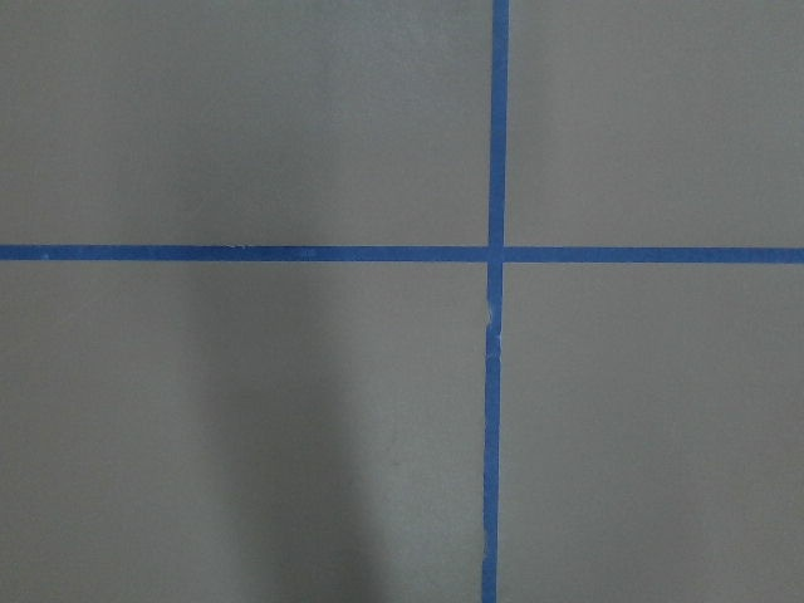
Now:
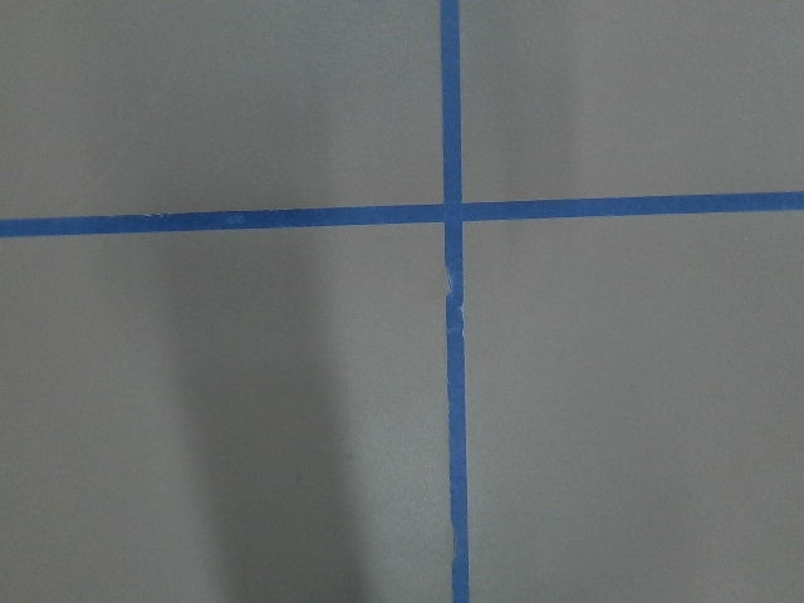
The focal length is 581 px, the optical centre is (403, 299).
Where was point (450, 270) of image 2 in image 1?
[491, 304]
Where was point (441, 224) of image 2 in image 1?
[484, 264]
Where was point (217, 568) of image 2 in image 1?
[273, 561]
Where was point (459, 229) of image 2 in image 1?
[499, 269]
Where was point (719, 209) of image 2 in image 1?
[722, 260]
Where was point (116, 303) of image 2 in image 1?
[199, 321]
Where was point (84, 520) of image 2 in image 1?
[156, 514]
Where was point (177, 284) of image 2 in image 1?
[254, 307]
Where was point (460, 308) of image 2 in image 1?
[498, 337]
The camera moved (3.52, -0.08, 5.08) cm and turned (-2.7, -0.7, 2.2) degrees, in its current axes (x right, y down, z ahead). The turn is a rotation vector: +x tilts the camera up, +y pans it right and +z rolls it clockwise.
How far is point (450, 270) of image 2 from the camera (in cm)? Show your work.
In image 1: (491, 304)
Lens distortion: small
Without the rotation = (491, 304) rotated by (2.7, 0.7, -2.2) degrees = (498, 273)
Shift in x = 498 - 450 = 48 px
Pixels from centre = 498 - 403 = 95 px
Depth = (focal length × move right - pixels from centre × move ahead) / shift = (581 × 3.52 - 95 × 5.08) / 48 = (2045.12 - 482.6) / 48 = 1562.52 / 48 = 32.6 cm
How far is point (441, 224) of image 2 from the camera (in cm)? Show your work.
In image 1: (484, 264)
Lens distortion: small
Without the rotation = (484, 264) rotated by (2.7, 0.7, -2.2) degrees = (490, 233)
Shift in x = 490 - 441 = 49 px
Pixels from centre = 490 - 403 = 87 px
Depth = (focal length × move right - pixels from centre × move ahead) / shift = (581 × 3.52 - 87 × 5.08) / 49 = (2045.12 - 441.96) / 49 = 1603.16 / 49 = 32.7 cm
